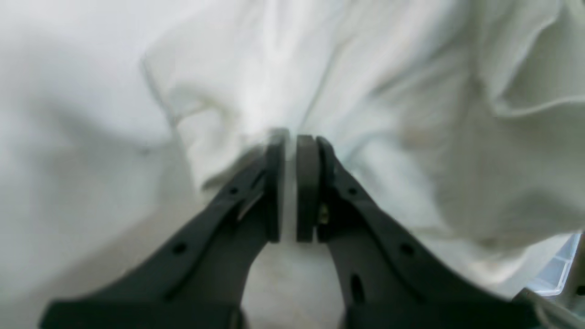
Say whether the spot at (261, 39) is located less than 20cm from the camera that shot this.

Yes.

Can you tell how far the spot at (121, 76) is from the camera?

I'd say 11.5cm.

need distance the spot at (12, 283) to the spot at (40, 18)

I'd say 12.4cm.

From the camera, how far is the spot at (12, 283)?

About 11.5cm.

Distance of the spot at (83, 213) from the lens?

Maybe 11.8cm.

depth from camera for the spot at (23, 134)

11.1cm.

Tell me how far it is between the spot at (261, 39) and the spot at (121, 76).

Around 6.8cm, point to point.

